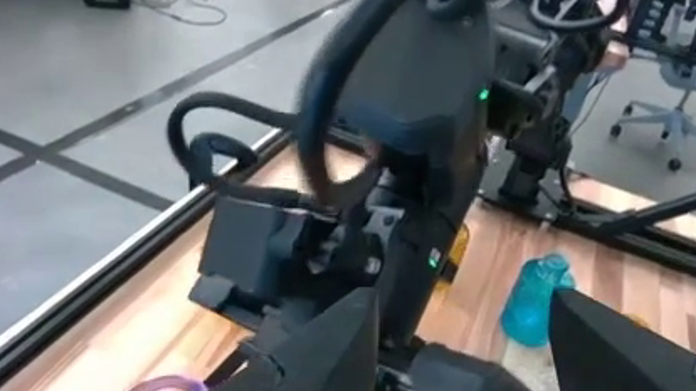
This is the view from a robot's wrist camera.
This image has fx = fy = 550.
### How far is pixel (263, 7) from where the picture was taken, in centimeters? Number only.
397.0

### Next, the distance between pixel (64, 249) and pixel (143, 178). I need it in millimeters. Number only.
444

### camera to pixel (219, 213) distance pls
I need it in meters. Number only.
0.227

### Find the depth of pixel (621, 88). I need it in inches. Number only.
146.0

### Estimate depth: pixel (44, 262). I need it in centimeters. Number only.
179.2

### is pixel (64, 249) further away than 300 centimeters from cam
Nope.

